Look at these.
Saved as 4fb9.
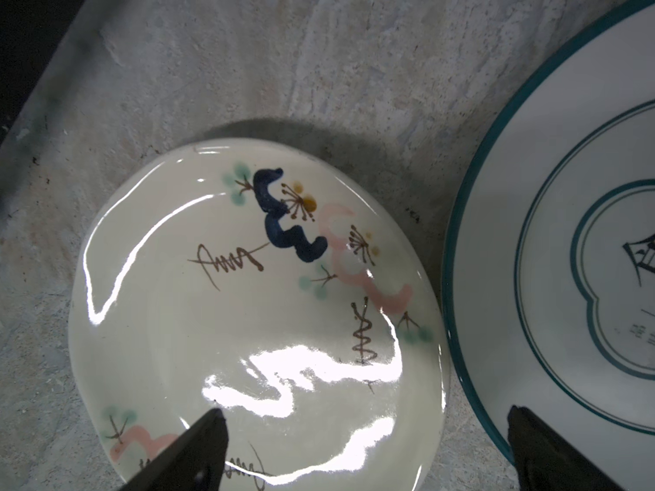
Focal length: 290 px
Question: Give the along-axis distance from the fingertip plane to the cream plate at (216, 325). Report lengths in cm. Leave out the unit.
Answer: 7.1

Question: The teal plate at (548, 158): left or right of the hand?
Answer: right

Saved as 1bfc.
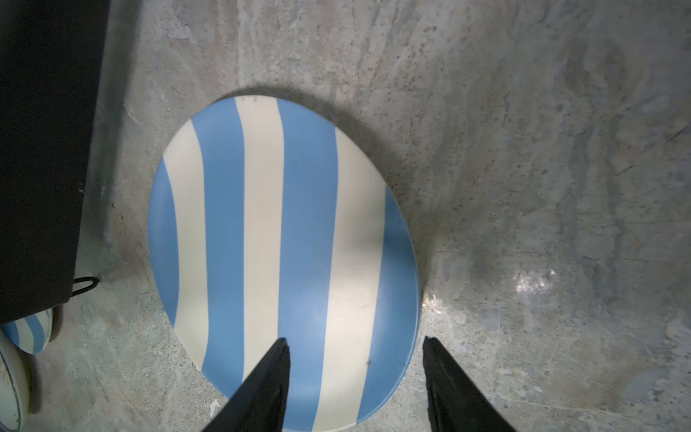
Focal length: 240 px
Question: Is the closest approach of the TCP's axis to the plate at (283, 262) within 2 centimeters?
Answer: No.

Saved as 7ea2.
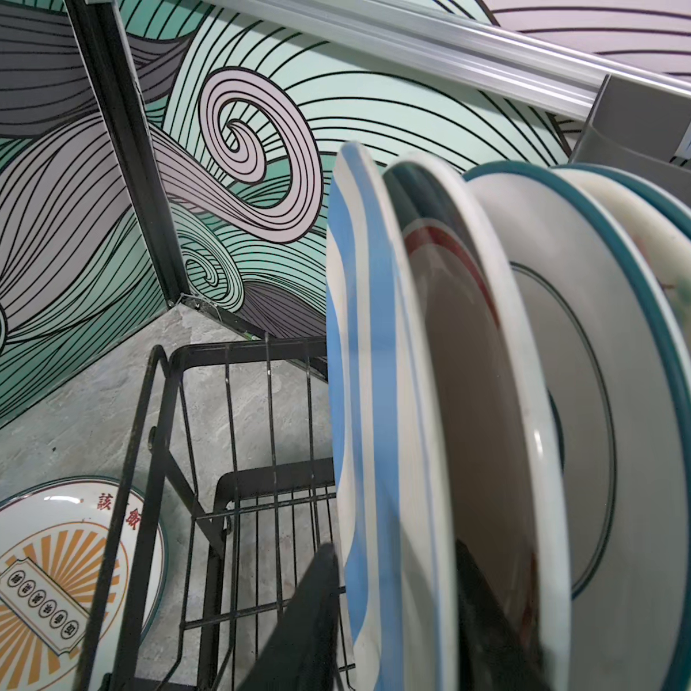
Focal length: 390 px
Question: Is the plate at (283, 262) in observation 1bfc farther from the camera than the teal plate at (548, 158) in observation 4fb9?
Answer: Yes.

